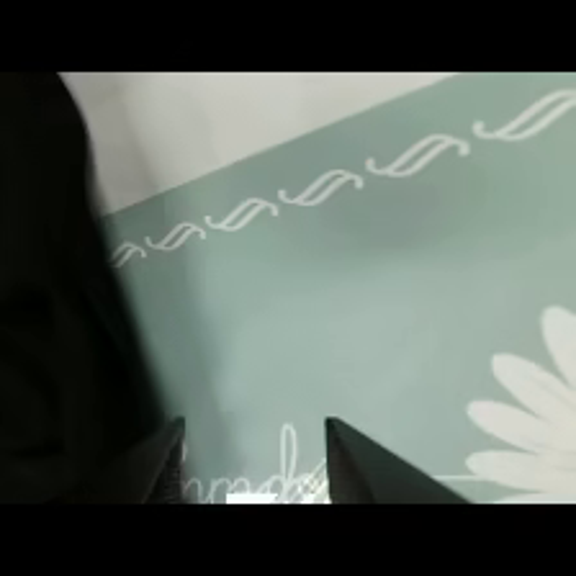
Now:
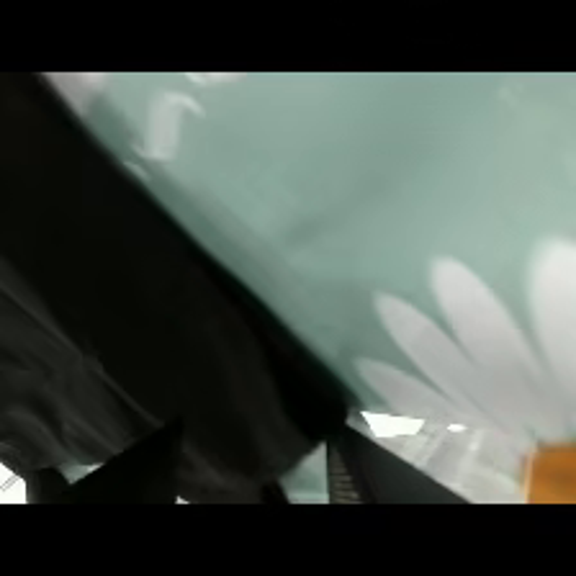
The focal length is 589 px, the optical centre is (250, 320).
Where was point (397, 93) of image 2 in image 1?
out of view
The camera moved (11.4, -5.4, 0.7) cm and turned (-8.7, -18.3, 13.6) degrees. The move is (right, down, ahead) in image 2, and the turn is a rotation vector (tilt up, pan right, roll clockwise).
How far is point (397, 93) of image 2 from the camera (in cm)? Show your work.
Same point in image 1: out of view, so can't triangulate
Depth ≈ 11.2 cm
